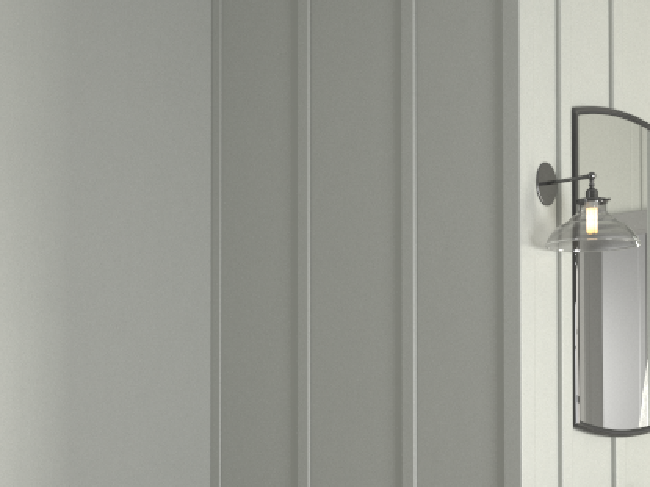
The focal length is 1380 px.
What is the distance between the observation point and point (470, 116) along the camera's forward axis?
12.2ft

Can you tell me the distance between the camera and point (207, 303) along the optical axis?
14.2 ft

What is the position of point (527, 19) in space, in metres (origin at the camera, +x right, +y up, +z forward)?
(0.50, 0.56, 3.64)

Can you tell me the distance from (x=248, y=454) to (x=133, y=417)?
1.22 feet

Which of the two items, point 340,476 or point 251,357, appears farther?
point 251,357

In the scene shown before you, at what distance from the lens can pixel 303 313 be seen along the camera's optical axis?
4.05 m

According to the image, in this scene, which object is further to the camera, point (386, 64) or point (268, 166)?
point (268, 166)

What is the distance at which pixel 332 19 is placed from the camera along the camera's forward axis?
410 centimetres

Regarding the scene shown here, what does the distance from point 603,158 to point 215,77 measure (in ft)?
4.21

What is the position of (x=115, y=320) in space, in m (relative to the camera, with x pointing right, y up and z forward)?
(-0.62, -0.23, 4.07)

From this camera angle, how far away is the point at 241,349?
13.9 ft

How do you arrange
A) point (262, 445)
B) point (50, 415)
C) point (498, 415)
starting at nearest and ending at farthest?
point (498, 415) < point (50, 415) < point (262, 445)

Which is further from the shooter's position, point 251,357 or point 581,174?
point 251,357

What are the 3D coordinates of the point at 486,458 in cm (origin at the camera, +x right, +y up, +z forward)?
(41, -55, 355)

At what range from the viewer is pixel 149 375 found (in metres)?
4.14

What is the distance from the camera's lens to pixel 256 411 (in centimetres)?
417

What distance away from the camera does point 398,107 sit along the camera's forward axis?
12.8ft

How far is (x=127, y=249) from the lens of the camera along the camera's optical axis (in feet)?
13.6

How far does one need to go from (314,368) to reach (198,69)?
1056mm

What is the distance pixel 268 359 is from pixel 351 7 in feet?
3.43

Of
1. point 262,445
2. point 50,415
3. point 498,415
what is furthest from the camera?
point 262,445

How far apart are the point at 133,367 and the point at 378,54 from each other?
3.77 feet

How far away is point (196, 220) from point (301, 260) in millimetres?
441
